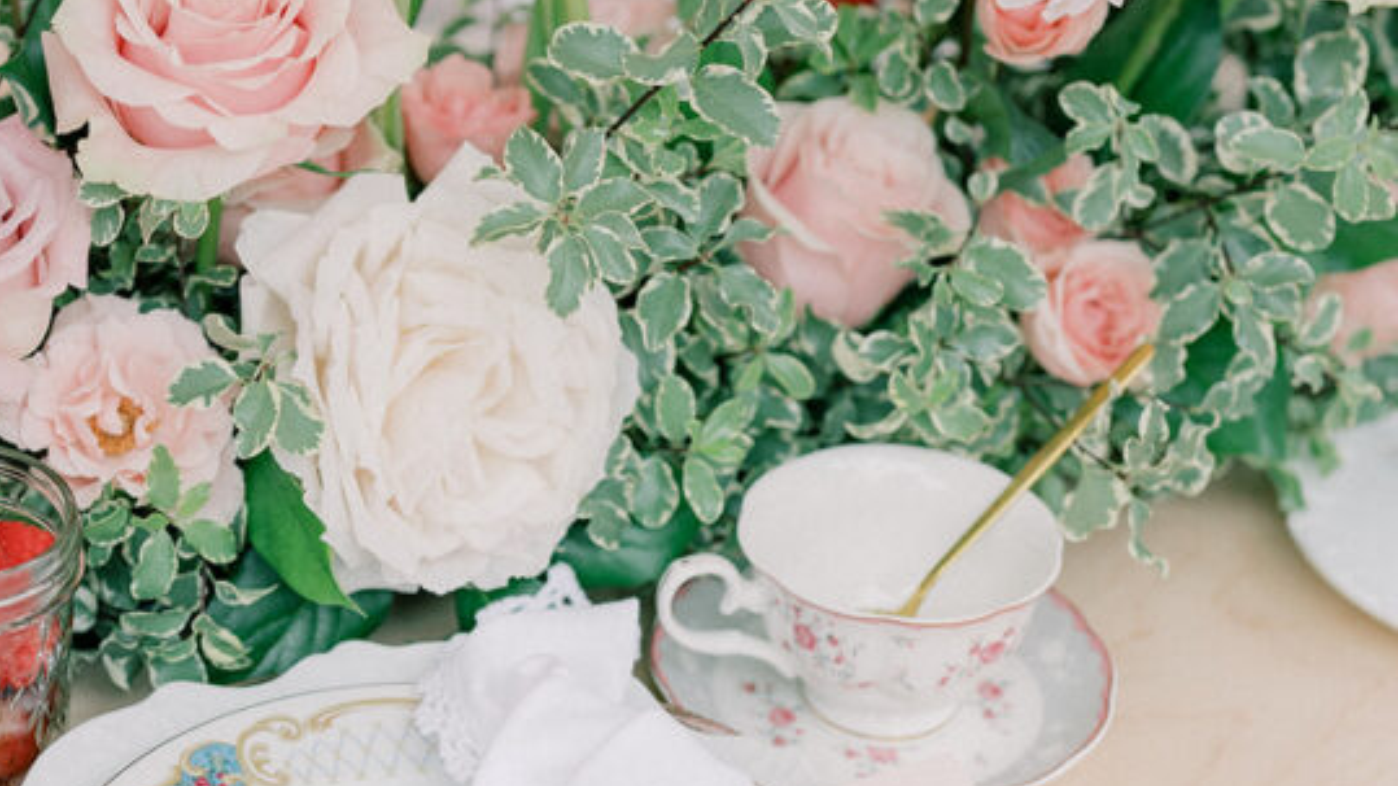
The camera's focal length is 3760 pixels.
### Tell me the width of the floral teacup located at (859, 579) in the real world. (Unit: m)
I'd estimate 0.10 m.

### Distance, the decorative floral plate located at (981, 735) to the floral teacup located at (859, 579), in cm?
Roughly 7 cm.

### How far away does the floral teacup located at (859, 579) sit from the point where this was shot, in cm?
I'd say 127 cm.

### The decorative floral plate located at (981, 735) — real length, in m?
Probably 0.15 m.

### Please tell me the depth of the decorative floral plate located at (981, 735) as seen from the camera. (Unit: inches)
Roughly 49 in.

